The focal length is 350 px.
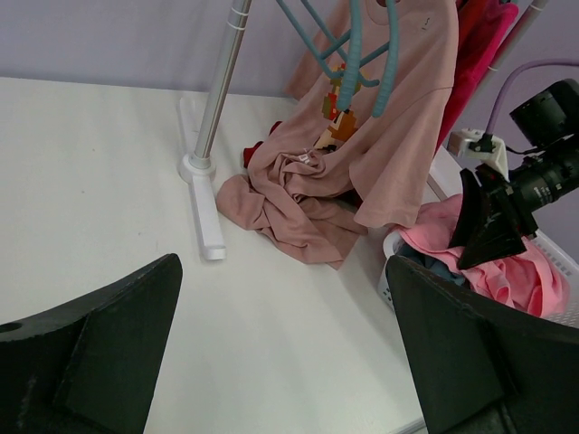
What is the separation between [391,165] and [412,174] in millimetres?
37

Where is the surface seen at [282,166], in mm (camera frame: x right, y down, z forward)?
(-13, -86, 566)

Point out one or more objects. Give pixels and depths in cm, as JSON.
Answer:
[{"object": "beige t-shirt", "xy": [389, 153], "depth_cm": 42.5}]

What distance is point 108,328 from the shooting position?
8.9 cm

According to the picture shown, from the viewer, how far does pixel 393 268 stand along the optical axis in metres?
0.148

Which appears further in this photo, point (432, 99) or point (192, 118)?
point (192, 118)

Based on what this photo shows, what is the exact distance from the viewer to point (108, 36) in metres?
0.615

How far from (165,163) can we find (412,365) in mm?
553

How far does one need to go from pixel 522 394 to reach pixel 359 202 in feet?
1.820

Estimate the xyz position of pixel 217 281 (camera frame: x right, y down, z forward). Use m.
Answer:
(-0.100, 0.084, 0.483)

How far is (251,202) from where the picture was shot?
0.560m

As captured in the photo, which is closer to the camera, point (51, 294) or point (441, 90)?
point (441, 90)

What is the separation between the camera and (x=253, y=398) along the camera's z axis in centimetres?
40.3

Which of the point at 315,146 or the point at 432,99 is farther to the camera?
the point at 315,146

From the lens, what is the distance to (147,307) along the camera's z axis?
0.114 meters

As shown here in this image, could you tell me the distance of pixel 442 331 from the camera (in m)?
0.100

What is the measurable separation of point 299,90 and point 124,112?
370 millimetres

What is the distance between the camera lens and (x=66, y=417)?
0.073 metres
